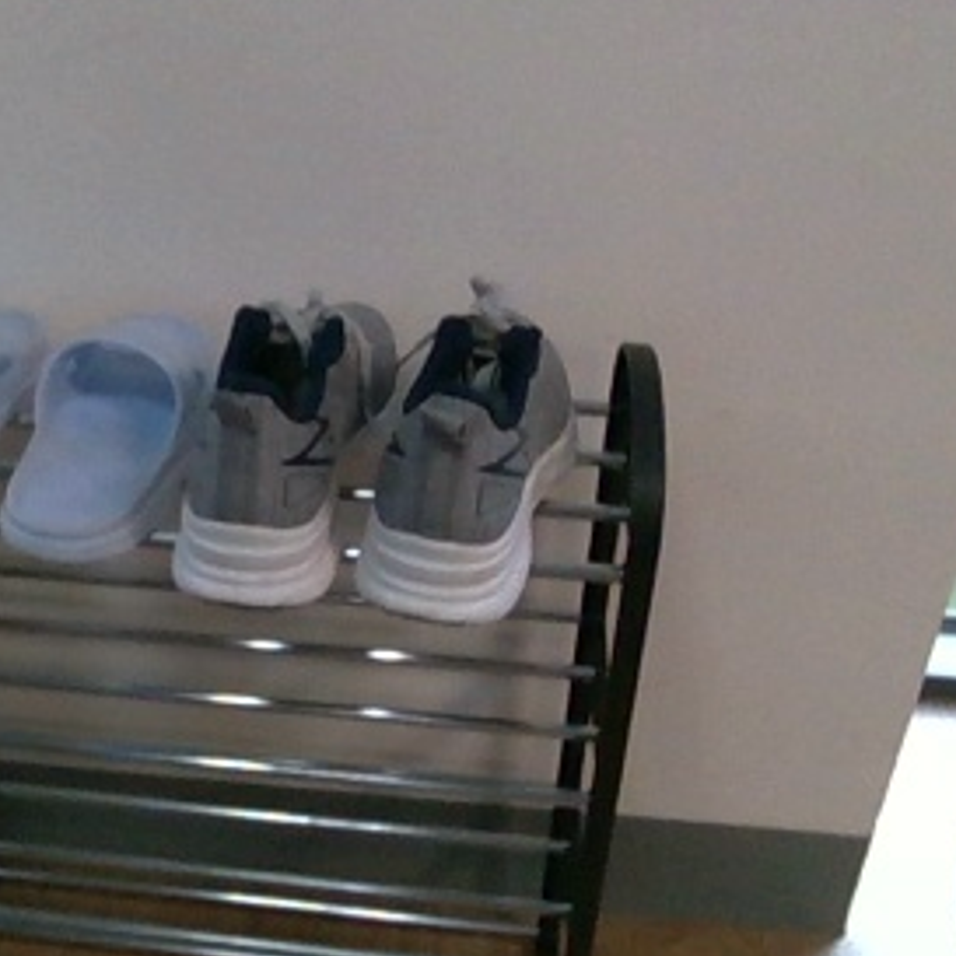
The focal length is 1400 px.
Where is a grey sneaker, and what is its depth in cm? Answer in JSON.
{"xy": [309, 376], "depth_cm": 67.8}
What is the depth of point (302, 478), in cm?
69.1
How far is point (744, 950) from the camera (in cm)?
108.1
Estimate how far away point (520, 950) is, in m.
1.100
